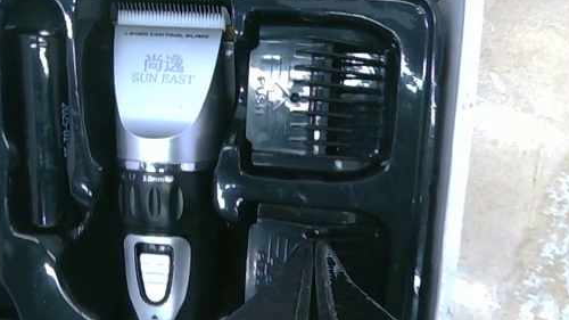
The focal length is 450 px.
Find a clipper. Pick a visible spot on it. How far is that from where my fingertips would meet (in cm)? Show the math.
Where the fingertips would meet: pixel (314, 254), depth ≈ 14.9 cm
Clipper: pixel (174, 108), depth ≈ 15.2 cm
Forward = object depth - fingertip depth = 15.2 - 14.9 = 0.3 cm
Right of the fingertips ≈ -4.8 cm
Down from the fingertips ≈ -4.9 cm
Straight-line distance = √(forward² + right² + down²) = √(0.3² + (-4.8)² + (-4.9)²) = 6.9 cm
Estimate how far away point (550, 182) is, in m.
0.20
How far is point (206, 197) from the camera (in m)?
0.16
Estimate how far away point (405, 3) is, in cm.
13.5
